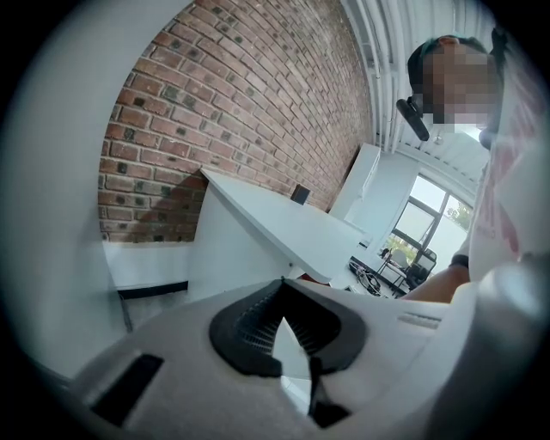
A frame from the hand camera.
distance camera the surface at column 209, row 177 Around 41.3 centimetres.
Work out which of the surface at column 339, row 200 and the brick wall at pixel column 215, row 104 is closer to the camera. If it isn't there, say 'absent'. The brick wall at pixel column 215, row 104 is the nearer one.
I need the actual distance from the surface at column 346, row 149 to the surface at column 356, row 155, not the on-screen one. I'd say 53.3 centimetres.
